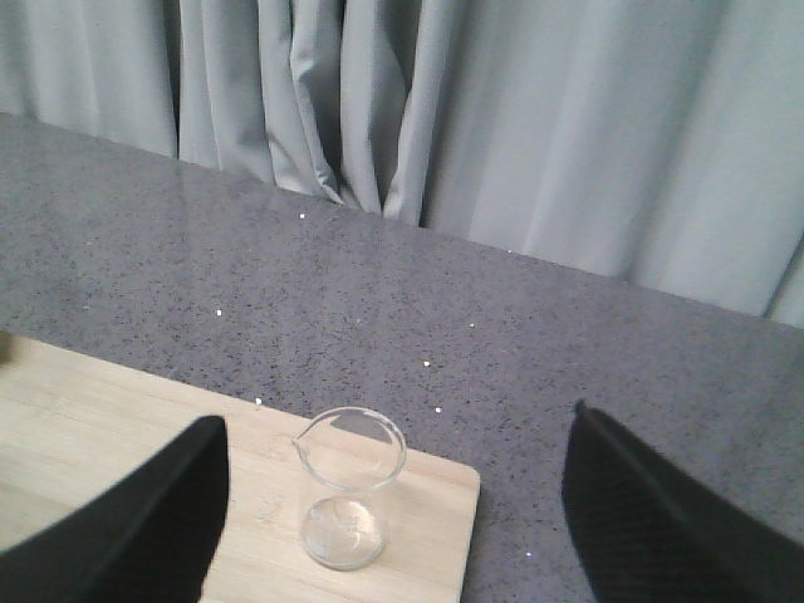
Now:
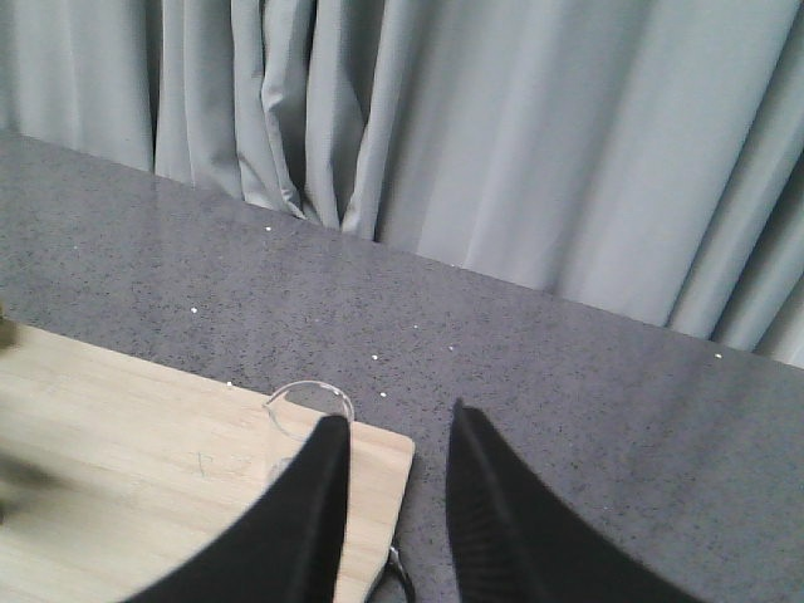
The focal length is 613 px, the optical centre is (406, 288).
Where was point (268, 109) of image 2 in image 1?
[298, 79]
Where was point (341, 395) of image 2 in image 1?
[388, 423]
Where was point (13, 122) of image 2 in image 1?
[30, 108]
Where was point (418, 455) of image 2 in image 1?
[485, 487]
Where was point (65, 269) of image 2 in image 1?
[77, 268]
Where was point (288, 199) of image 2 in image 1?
[323, 181]
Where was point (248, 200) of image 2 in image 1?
[279, 184]
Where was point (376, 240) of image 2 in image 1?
[422, 225]
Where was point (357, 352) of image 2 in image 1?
[405, 358]
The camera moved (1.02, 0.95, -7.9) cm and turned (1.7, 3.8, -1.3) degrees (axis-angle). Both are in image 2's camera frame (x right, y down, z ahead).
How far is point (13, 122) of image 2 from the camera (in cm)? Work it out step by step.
Same point in image 1: (30, 108)
Lens distortion: small
With the camera's turn undone = (30, 108) rotated by (-1.7, -3.8, 1.3) degrees = (-21, 111)
Shift in x = -21 - 13 = -34 px
Pixels from centre = -21 - 406 = -427 px
Depth = (focal length · move right - pixels from centre · move ahead) / shift = (613 · 1.02 - (-427) · (-7.9)) / (-34) = (625.26 - 3373.3) / (-34) = -2748.04 / (-34) = 80.8 cm
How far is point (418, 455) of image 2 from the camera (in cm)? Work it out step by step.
Same point in image 1: (485, 487)
Lens distortion: small
With the camera's turn undone = (485, 487) rotated by (-1.7, -3.8, 1.3) degrees = (440, 507)
Shift in y = 507 - 455 = 52 px
Pixels from centre = 507 - 288 = 219 px
Depth = (focal length · move down - pixels from centre · move ahead) / shift = (613 · 0.95 - 219 · (-7.9)) / 52 = (582.35 - (-1730.1)) / 52 = 2312.45 / 52 = 44.5 cm
